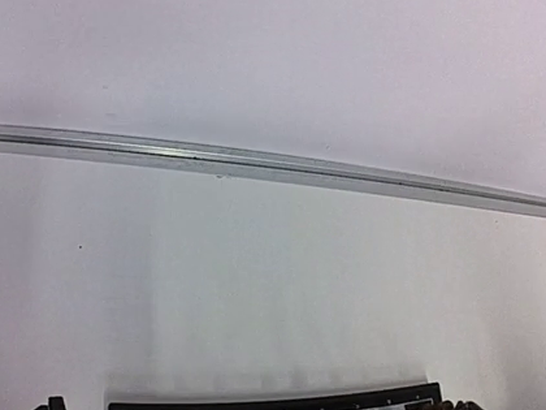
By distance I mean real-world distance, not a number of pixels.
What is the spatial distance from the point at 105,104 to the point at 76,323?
0.20m

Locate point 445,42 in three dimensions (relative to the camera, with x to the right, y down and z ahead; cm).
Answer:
(15.5, -14.6, 36.0)

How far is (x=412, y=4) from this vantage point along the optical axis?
0.32 metres

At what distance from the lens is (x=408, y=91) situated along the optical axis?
0.41m

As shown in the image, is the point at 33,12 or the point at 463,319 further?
the point at 463,319

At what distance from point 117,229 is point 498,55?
385 millimetres

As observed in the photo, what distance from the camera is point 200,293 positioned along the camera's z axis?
34.5 cm

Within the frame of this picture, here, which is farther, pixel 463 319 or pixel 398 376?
pixel 463 319

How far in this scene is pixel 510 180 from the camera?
593mm

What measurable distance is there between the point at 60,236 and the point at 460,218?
44.1 cm

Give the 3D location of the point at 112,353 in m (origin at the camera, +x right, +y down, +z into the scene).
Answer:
(-0.116, 0.107, 0.294)

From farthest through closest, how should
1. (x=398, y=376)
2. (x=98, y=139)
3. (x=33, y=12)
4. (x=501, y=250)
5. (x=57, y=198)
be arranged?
(x=501, y=250), (x=98, y=139), (x=398, y=376), (x=57, y=198), (x=33, y=12)

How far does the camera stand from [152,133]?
0.42 m

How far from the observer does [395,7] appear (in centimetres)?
32.3

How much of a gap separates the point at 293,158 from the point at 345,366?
0.737ft

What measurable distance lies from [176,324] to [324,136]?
0.25 m

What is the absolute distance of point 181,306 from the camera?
1.092 ft

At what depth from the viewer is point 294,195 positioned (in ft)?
1.42

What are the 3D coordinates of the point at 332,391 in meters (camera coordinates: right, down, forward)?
(0.049, 0.152, 0.340)

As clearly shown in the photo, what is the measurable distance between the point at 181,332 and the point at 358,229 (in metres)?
0.21

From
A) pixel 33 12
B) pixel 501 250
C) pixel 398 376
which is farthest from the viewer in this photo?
pixel 501 250

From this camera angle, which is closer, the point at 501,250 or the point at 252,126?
the point at 252,126

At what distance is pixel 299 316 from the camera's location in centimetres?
36.6
